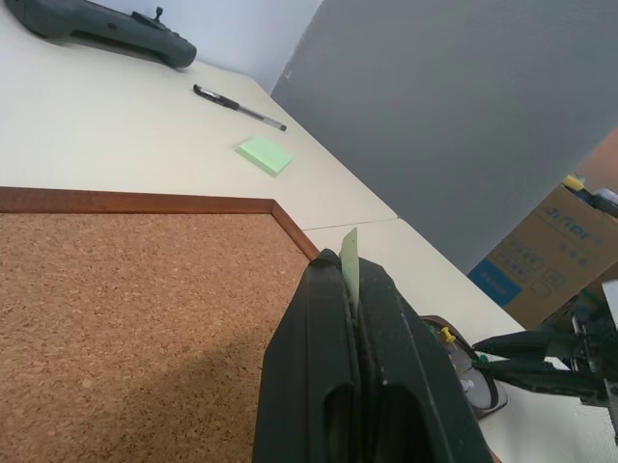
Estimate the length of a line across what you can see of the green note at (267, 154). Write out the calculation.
Physical size ≈ 5.3 cm
Opposite edges: (247, 141), (284, 166)
Size in the image = √((284 - 247)² + (166 - 141)²) = 45 px
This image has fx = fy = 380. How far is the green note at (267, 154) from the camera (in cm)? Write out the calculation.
Depth = focal length × physical size / size in the image = 380 × 5.3 / 45 = 44.8 cm
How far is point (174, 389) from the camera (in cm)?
15.9
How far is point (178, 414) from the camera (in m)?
0.152
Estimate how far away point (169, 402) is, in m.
0.154
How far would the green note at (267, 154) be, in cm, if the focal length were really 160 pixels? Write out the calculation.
Depth = focal length × physical size / size in the image = 160 × 5.3 / 45 = 18.8 cm
